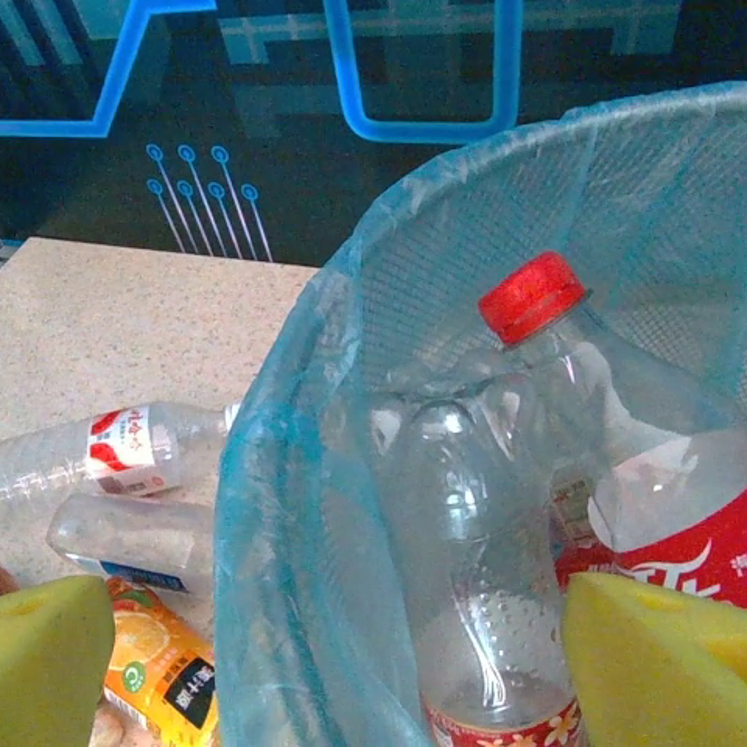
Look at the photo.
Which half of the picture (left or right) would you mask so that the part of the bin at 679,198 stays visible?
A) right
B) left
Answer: B
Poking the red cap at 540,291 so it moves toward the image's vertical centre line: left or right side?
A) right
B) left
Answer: A
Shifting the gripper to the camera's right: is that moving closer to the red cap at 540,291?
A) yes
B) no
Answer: A
